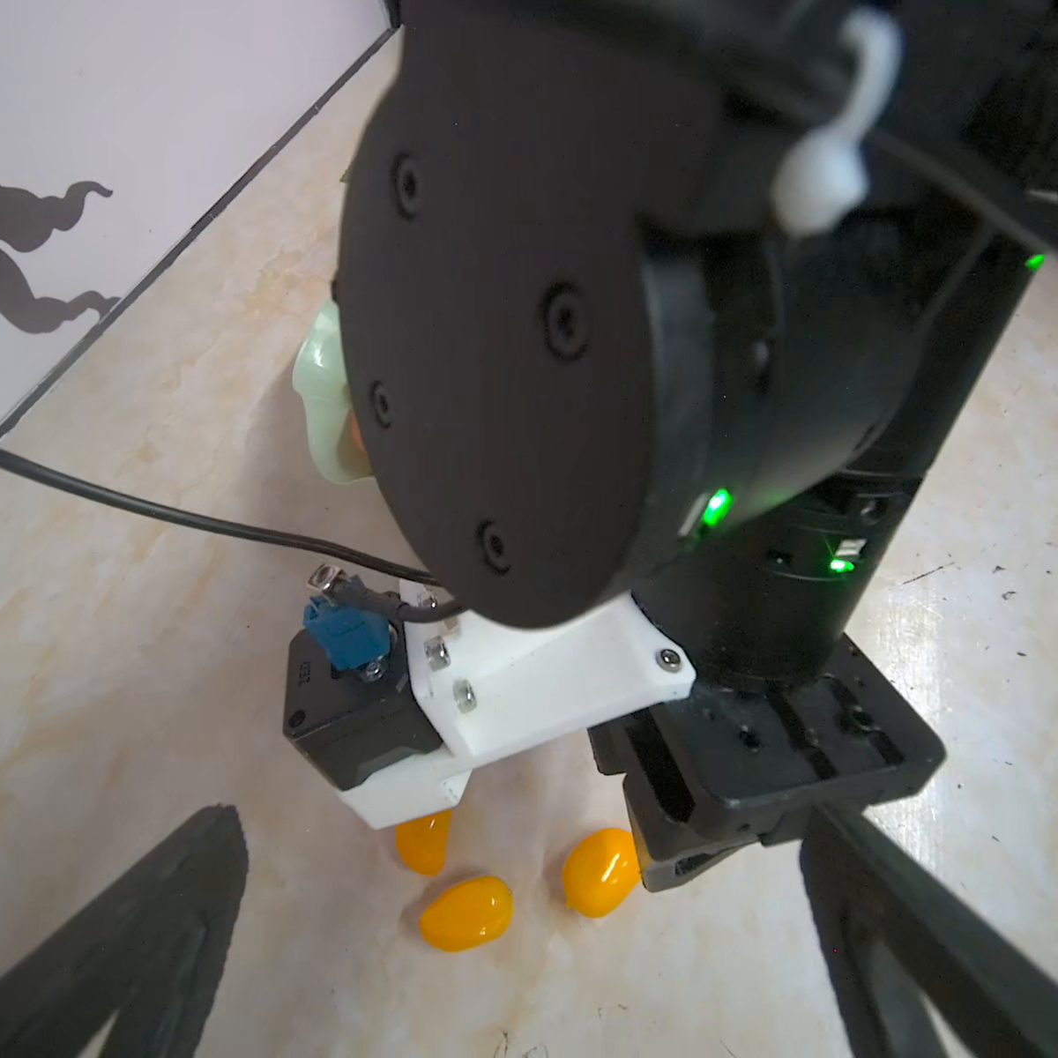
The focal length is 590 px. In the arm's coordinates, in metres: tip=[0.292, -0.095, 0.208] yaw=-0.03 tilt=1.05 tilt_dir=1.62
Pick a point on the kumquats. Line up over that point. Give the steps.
Kumquats: pixel (466, 913)
Where the gripper would land: (566, 886)
Offset right in the image ≈ -0.041 m
Offset up in the image ≈ -0.008 m
Image right, in the arm's axes = (cos(yaw), sin(yaw)) = (cos(-0.03), sin(-0.03)) = (1.000, -0.030)
Image up, in the arm's axes = (-sin(yaw), cos(yaw)) = (0.030, 1.000)
Move = offset right × image right + offset up × image up = -0.041 × (1.000, -0.030) + (-0.008) × (0.030, 1.000) = (-0.041, -0.007) m
Goal = tip + move = (0.292, -0.095) + (-0.041, -0.007) = (0.251, -0.102) m
Distance to move = √((-0.041)² + (-0.007)²) = 0.042 m
Lined up before the move (within 0.02 m)? 0.042 ≥ 0.02, so no
